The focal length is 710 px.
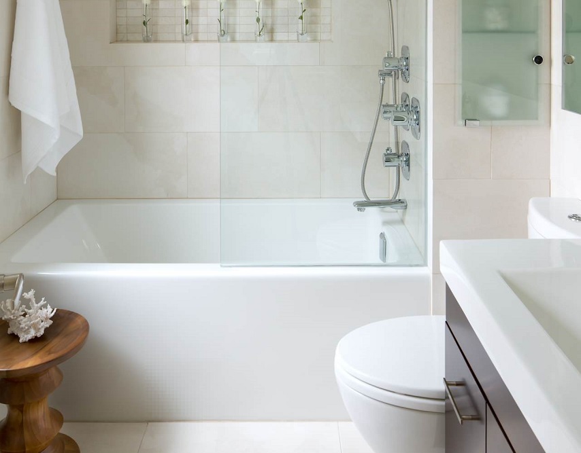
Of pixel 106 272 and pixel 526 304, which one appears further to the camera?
pixel 106 272

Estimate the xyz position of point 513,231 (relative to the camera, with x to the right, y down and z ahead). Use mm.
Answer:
(764, 16, 2426)

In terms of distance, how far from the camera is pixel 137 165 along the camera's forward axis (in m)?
3.37

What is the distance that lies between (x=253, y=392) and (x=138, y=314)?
0.48 meters

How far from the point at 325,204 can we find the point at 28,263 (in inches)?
41.8

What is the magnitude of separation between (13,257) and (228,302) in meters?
0.78

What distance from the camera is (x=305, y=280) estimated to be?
7.87 feet

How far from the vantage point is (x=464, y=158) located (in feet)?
7.86

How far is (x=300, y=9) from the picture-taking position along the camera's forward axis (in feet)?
8.45

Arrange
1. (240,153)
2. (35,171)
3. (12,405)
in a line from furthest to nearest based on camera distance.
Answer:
(35,171)
(240,153)
(12,405)

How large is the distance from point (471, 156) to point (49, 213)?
1817 millimetres

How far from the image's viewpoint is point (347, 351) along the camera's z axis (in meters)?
1.85

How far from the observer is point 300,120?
2445mm

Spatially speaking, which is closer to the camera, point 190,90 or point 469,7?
point 469,7

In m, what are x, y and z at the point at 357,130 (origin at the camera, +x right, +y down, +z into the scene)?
(0.23, -0.33, 2.44)

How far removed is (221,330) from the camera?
7.96ft

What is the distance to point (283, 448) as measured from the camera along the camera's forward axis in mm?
2336

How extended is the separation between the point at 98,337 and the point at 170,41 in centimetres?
152

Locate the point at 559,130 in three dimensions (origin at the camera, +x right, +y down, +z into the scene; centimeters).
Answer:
(87, -31, 229)

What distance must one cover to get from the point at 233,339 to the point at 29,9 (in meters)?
1.43

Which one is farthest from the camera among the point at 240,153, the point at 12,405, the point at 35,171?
the point at 35,171

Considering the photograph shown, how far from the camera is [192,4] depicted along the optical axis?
3256 mm
